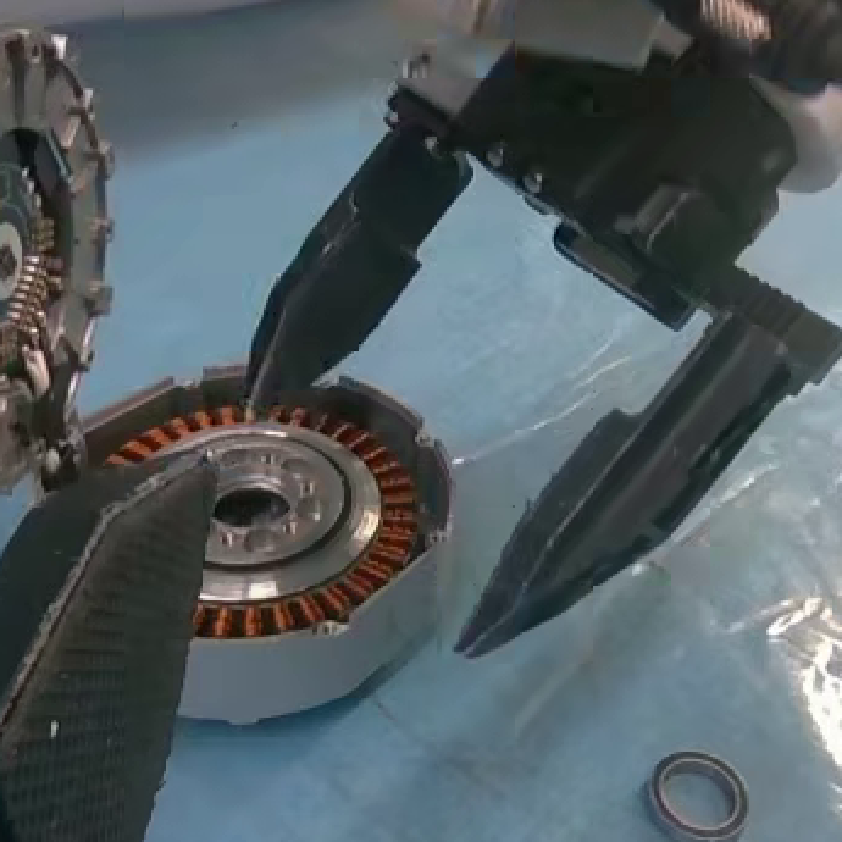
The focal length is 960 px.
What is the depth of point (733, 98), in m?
0.161
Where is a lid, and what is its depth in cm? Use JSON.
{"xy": [1, 294], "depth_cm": 18.2}
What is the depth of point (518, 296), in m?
0.373
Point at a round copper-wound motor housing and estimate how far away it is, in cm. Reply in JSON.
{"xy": [325, 562], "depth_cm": 20.6}
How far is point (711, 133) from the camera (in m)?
0.162
